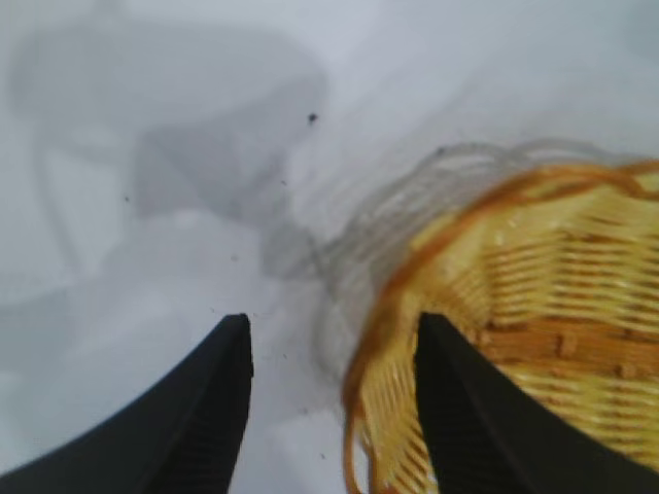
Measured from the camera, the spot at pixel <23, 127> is 156 millimetres away.
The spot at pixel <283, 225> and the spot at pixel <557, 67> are 100 millimetres apart.
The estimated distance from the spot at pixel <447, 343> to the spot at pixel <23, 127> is 135 millimetres.
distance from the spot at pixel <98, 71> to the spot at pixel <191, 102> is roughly 27 millimetres
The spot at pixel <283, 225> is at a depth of 170 millimetres.
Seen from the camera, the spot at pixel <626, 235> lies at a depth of 170 millimetres.
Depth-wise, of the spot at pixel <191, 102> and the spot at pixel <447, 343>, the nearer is the spot at pixel <447, 343>.
